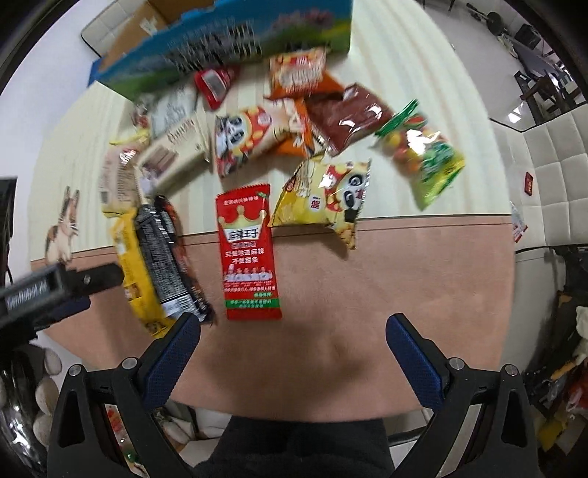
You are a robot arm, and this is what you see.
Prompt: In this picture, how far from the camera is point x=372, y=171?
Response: That's 21.0 cm.

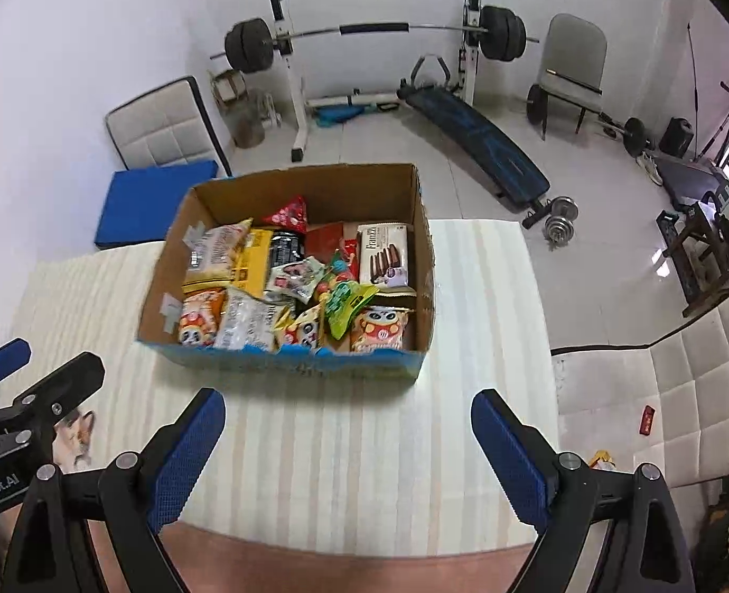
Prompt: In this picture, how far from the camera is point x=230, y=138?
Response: That's 179.0 cm.

